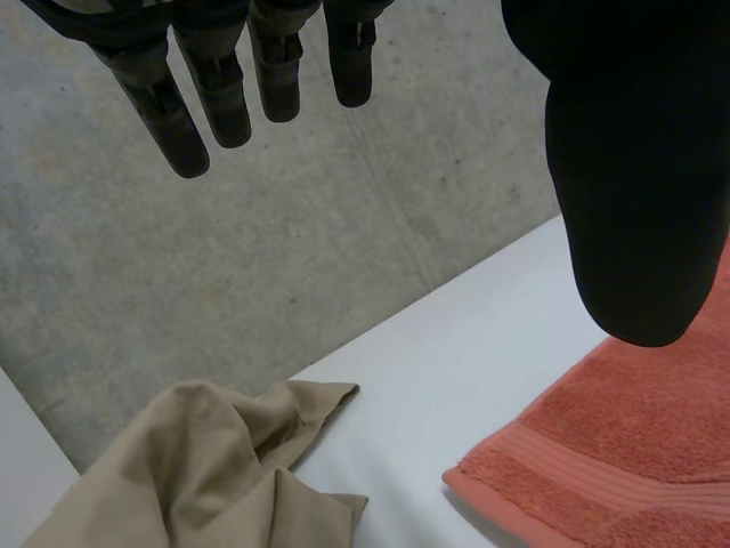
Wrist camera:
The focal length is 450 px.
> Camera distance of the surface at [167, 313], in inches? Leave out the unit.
24
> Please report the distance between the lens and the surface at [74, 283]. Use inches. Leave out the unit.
23
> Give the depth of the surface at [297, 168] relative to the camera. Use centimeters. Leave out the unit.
66
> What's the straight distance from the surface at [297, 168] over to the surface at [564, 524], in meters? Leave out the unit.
0.56
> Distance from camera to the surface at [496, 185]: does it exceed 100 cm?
no
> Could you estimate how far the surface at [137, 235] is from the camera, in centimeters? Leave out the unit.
60
